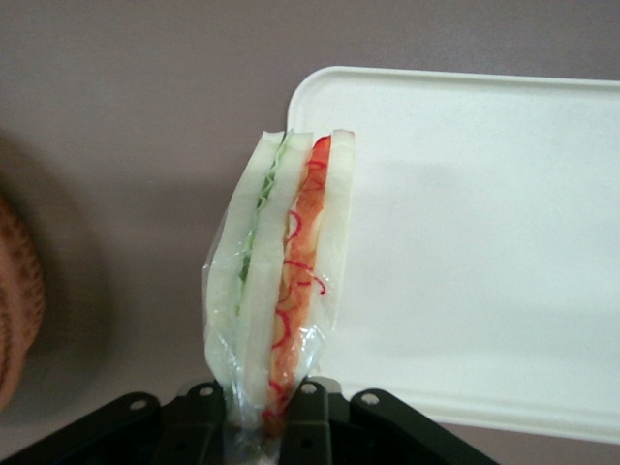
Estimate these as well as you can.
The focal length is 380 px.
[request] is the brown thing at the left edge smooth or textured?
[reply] textured
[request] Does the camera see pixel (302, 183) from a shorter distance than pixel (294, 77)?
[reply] yes
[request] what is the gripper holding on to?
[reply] a wrapped sandwich
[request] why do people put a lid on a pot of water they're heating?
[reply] so it boils faster
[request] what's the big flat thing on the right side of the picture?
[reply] it's a white tray with rounded corners and a raised rim.
